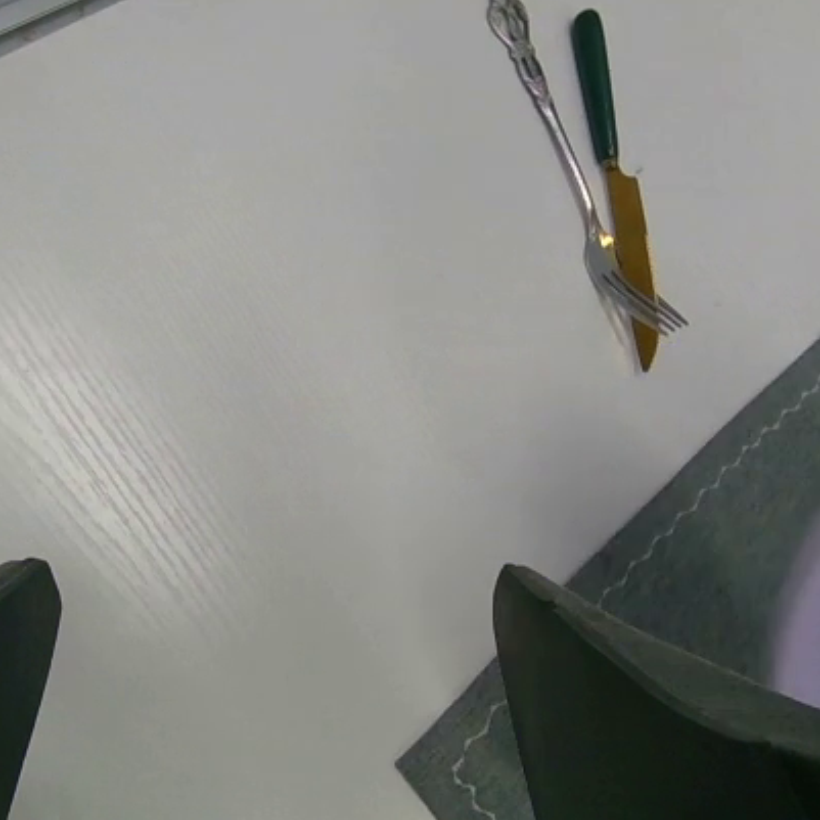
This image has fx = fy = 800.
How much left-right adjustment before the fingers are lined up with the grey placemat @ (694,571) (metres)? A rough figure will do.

0.22 m to the right, roughly.

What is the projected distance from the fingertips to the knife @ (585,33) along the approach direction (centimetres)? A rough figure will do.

Something like 38 cm.

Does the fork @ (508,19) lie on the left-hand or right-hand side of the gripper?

The fork @ (508,19)? right.

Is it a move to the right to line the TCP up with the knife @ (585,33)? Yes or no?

Yes

